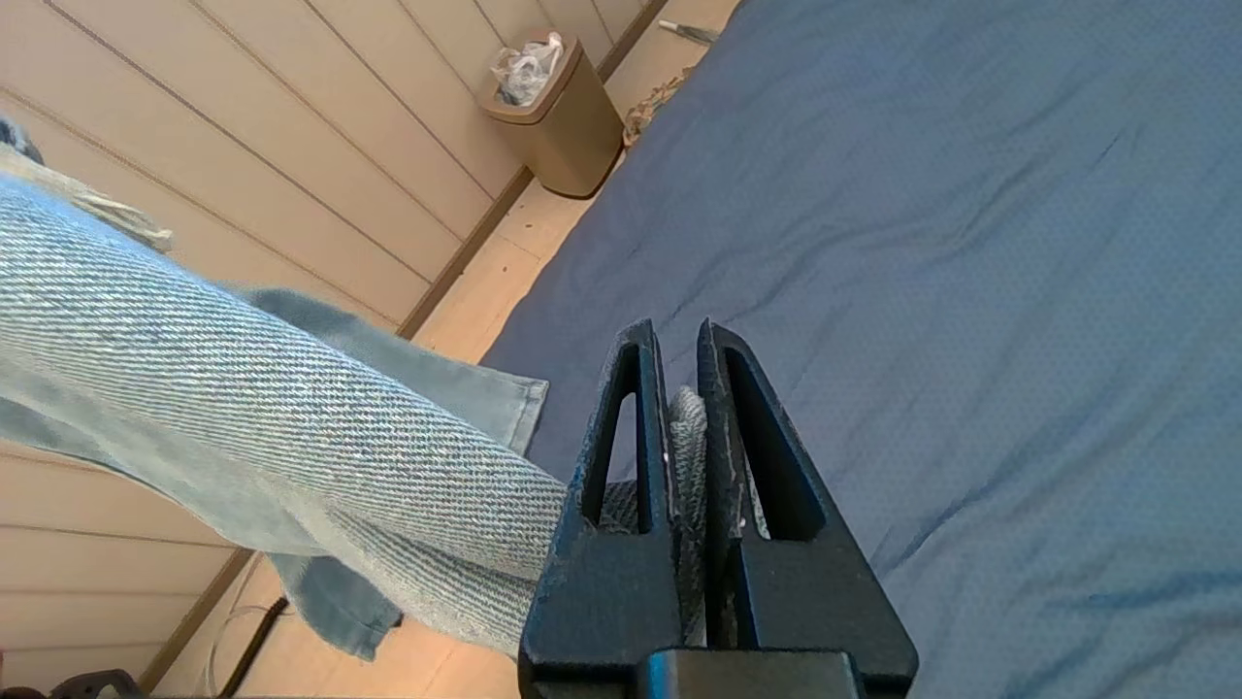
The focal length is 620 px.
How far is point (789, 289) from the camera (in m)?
0.575
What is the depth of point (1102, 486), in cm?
42.8
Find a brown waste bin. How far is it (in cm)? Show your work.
Position in the image: (563, 132)
Edges: (515, 153), (606, 94)
Span in the image = sqrt((606 - 515)^2 + (153 - 94)^2) = 108 px
Actual span ≈ 25.5 cm
Depth = focal length * actual span / span in the image = 620 * 25.5 / 108 = 146.4 cm
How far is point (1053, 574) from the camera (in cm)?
42.0
